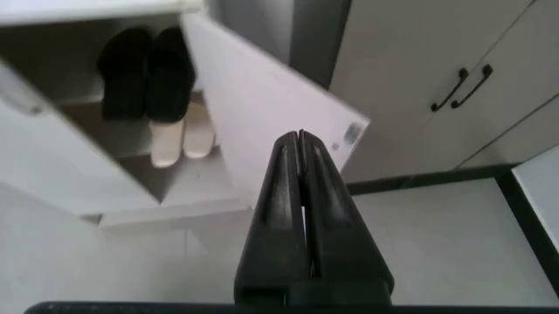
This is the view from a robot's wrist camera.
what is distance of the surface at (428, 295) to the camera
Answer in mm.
1004 mm from the camera.
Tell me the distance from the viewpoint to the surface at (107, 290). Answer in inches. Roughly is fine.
Close to 39 in.
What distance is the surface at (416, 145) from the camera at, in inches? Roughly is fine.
Maybe 31 in.
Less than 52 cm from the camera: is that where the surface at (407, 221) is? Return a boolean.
False
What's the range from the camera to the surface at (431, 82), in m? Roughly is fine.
The surface at (431, 82) sits about 0.56 m away.
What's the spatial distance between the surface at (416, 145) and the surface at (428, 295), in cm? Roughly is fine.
It comes to 58 cm.
